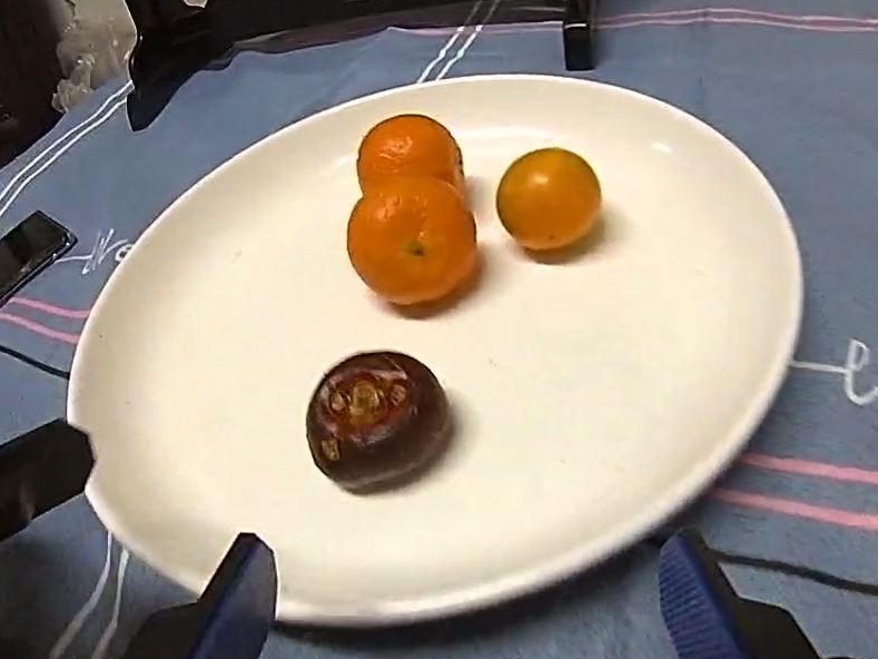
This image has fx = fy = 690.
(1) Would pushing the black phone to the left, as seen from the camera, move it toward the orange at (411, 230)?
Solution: no
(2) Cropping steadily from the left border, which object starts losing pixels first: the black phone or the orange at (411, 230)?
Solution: the black phone
